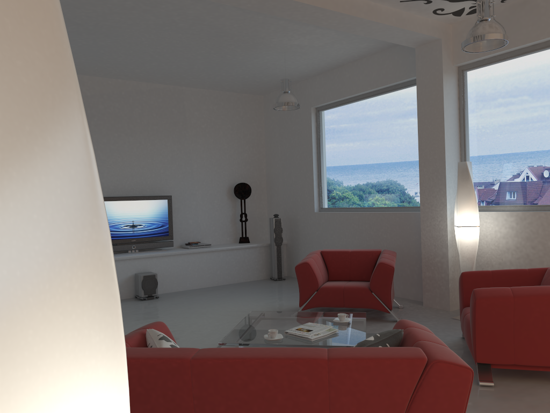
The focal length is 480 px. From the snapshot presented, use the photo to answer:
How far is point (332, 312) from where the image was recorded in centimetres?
469

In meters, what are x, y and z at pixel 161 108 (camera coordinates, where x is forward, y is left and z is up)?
(8.25, 1.97, 1.69)

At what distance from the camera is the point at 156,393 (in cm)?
210

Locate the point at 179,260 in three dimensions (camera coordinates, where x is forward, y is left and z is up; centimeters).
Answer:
(777, 156, -87)

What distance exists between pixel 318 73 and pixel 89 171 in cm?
775

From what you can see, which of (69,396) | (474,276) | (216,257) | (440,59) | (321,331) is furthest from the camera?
(216,257)

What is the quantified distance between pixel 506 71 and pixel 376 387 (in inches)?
185

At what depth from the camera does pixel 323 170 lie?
8.18 m

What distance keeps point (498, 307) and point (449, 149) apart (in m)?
2.76

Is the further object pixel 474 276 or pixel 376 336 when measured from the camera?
pixel 474 276

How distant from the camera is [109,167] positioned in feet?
25.4

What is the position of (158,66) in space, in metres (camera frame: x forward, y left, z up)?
(7.21, 1.77, 2.11)

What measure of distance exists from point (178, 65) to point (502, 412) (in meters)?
6.12

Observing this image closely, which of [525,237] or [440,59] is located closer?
[525,237]

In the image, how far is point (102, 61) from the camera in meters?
6.83

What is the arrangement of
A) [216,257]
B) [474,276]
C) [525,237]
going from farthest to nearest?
[216,257]
[525,237]
[474,276]

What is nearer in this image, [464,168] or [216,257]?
[464,168]

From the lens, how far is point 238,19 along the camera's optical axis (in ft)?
17.9

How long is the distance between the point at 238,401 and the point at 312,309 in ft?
13.6

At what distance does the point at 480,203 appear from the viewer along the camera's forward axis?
5.77 m

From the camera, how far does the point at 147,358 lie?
82.3 inches

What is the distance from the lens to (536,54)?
5.16m

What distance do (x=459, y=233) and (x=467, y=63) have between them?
2099 mm
